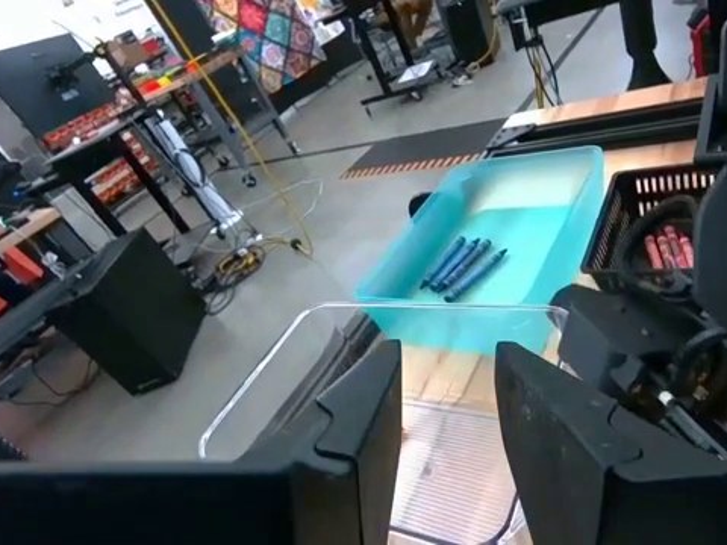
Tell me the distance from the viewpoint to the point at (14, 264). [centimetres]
Estimated at 260.3 centimetres.

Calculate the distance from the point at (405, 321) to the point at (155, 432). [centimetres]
Around 197.9 centimetres.

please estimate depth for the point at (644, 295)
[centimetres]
It's about 25.0 centimetres away.

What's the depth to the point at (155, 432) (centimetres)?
Around 210.8 centimetres.

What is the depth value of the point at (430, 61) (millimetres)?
Roughly 4350 millimetres.

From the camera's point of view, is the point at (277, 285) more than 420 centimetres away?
No

